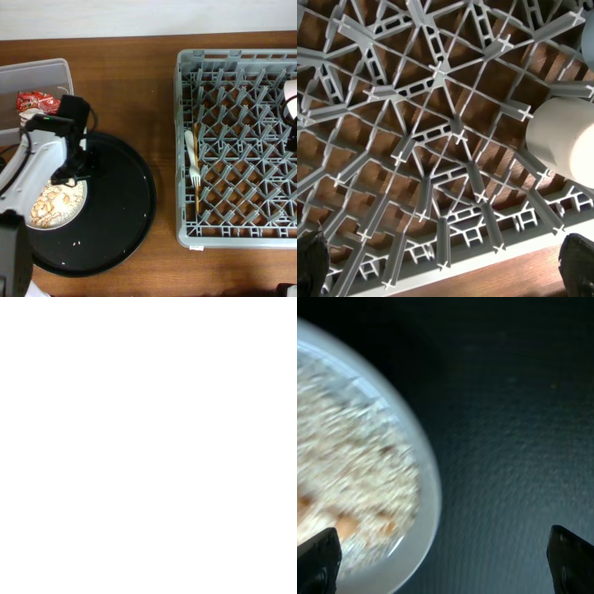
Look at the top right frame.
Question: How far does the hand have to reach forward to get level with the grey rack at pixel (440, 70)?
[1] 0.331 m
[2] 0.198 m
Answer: 2

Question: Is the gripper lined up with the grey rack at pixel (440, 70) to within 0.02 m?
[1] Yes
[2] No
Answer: 2

